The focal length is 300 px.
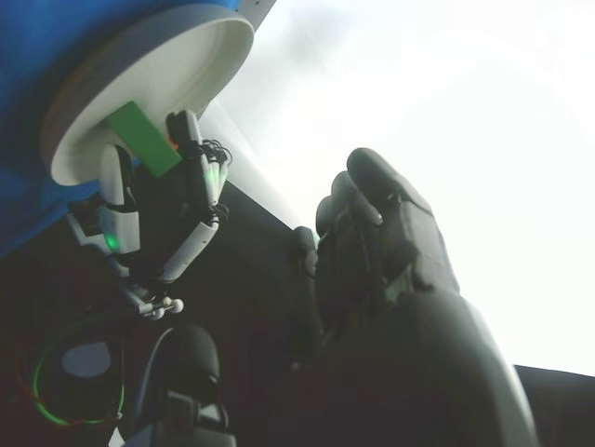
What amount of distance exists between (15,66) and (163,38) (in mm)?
71

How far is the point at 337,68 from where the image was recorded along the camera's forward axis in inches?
14.71

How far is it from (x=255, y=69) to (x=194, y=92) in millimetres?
110

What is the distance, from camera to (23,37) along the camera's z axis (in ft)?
0.43

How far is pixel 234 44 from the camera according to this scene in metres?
0.28

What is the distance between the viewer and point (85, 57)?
170mm

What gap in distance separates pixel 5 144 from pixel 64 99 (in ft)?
0.20

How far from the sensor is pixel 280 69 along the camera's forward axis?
1.283ft

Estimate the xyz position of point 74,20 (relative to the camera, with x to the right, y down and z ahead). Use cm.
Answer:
(-11.9, -10.6, 14.4)

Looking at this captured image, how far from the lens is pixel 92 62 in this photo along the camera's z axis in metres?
0.16

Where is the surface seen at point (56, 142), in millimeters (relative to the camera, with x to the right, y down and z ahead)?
(-154, -56, 177)

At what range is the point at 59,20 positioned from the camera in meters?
0.14

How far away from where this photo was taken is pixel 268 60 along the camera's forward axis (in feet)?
1.27

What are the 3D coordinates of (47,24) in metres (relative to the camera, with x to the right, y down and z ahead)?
(-0.124, -0.098, 0.136)

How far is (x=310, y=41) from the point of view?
35.7cm
